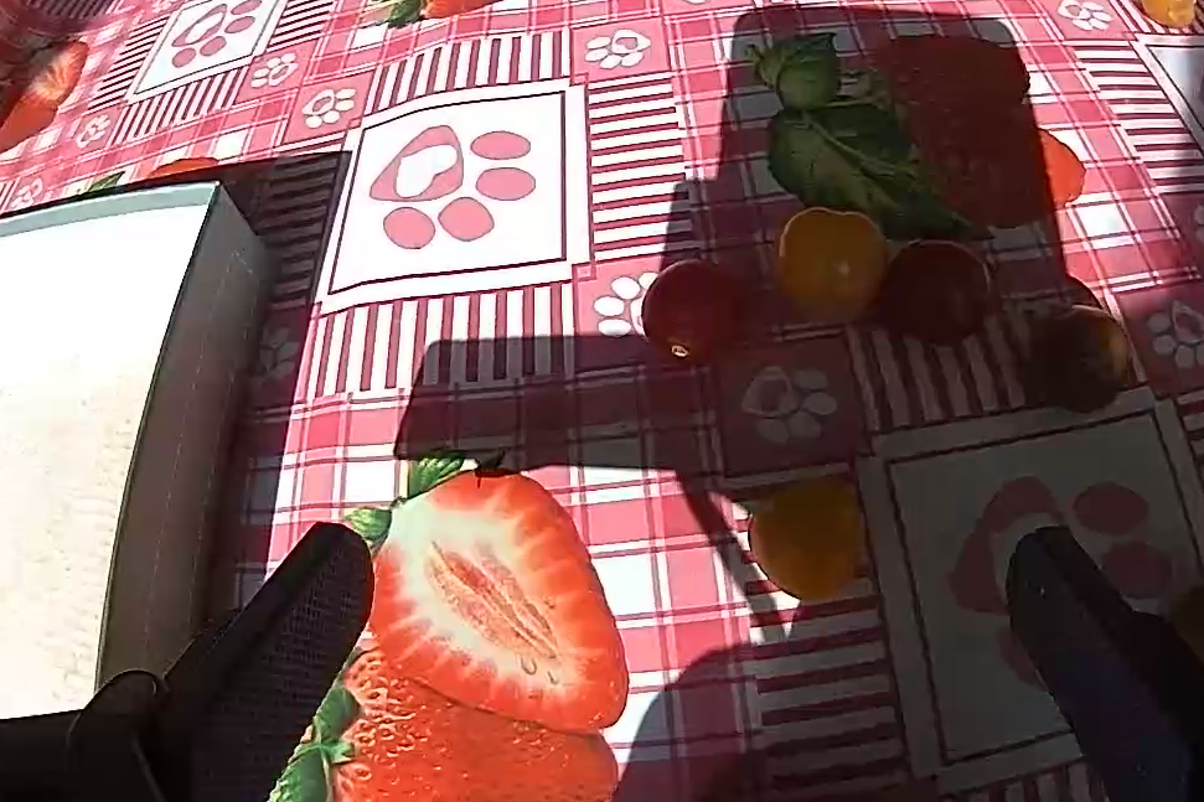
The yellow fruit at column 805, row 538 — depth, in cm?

Looks like 12.5 cm.

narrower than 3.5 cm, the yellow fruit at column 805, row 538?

yes

